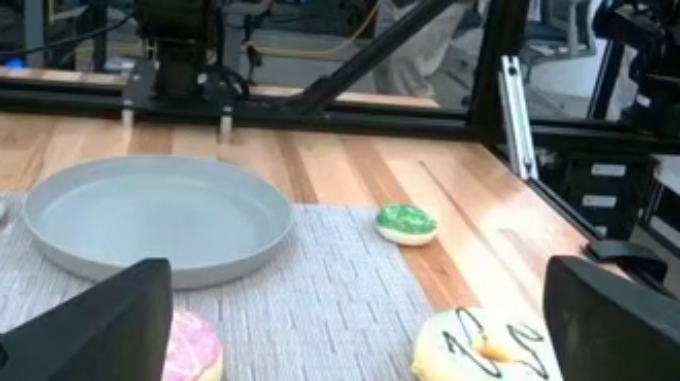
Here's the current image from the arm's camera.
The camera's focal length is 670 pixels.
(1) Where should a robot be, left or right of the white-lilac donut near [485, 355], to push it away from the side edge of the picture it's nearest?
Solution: right
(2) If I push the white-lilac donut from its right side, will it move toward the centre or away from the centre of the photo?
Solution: toward the centre
